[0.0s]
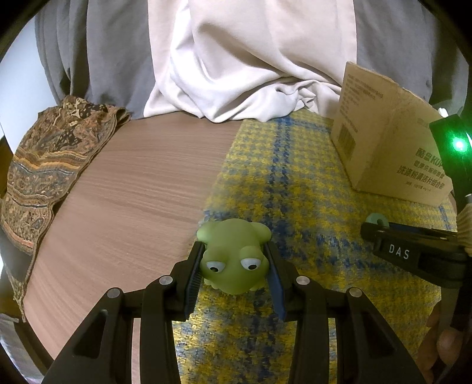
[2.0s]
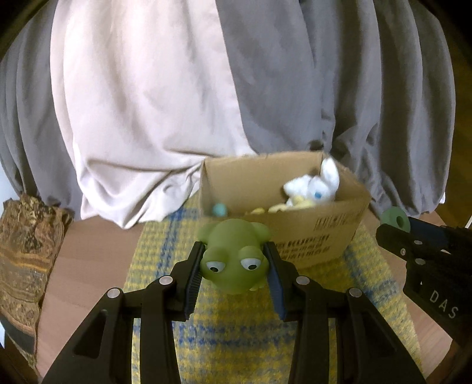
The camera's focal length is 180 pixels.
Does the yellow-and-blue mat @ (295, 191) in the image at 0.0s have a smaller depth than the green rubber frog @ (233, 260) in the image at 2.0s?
no
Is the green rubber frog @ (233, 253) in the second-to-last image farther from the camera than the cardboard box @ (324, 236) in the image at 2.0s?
no
